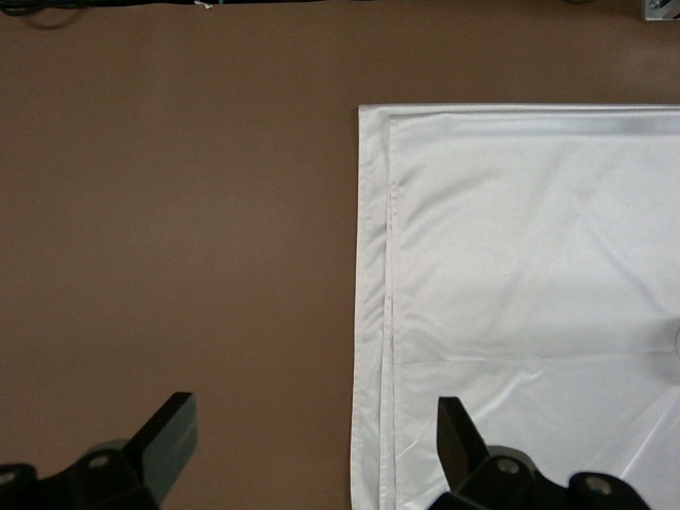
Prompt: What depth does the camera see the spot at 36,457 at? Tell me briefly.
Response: Close to 61 cm.

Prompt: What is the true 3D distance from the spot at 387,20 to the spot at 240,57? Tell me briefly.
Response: Looks like 22 cm.

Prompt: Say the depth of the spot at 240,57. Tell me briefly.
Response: It's roughly 59 cm from the lens.

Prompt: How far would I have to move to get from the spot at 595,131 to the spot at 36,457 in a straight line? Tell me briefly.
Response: That's roughly 95 cm.

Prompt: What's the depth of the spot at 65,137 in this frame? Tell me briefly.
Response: 60 cm from the camera.

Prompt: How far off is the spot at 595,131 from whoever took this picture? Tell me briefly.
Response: Looks like 58 cm.

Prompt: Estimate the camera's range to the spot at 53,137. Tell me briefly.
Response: 60 cm.

